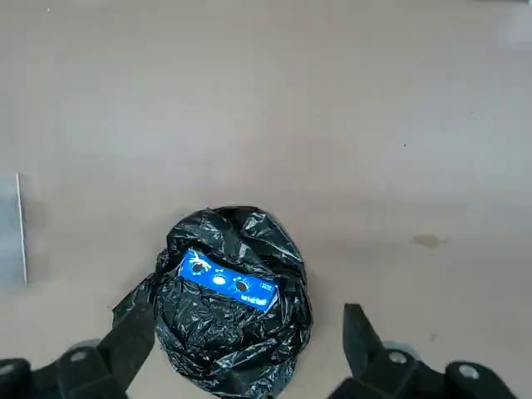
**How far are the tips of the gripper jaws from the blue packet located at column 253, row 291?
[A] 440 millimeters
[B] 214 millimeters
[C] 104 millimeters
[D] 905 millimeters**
A

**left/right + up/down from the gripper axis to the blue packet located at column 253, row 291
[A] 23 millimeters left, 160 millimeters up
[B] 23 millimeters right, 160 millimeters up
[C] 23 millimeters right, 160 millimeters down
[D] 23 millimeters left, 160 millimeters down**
D

